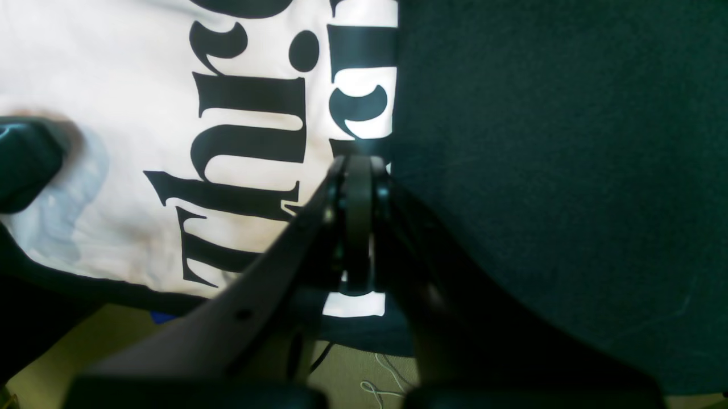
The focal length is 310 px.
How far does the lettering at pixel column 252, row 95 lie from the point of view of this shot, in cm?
Roughly 16.1 centimeters from the viewpoint.
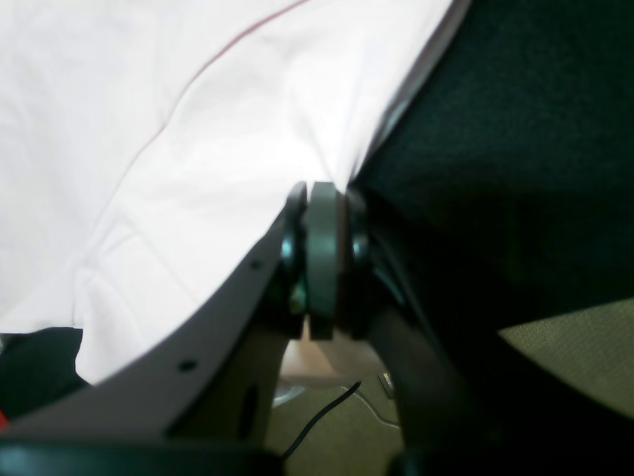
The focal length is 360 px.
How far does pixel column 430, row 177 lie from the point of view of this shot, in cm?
Roughly 11.3 centimeters from the viewpoint.
